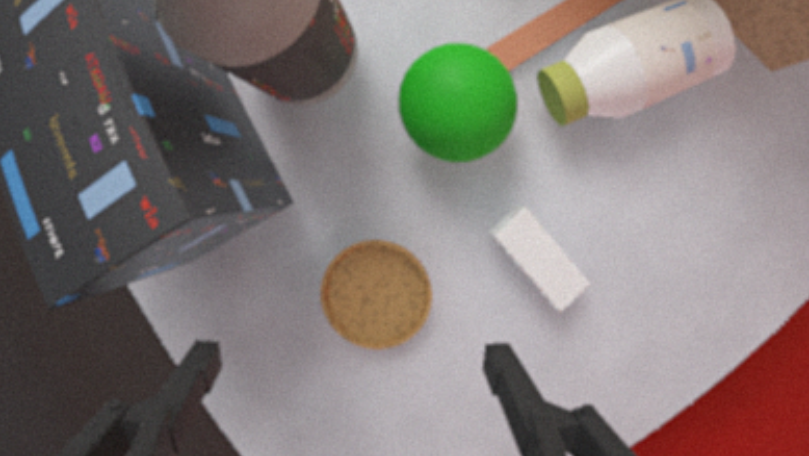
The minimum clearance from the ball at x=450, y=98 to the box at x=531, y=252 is 3.2 centimetres.
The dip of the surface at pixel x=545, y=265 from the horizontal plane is 0 degrees.
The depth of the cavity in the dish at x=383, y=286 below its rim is 0.8 centimetres.
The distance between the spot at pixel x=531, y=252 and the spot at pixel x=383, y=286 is 7.9 centimetres.
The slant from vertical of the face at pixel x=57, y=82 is 90 degrees.
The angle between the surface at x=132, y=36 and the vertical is 0 degrees.
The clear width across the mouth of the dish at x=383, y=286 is 5.4 centimetres.
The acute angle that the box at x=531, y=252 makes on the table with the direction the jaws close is 47 degrees.
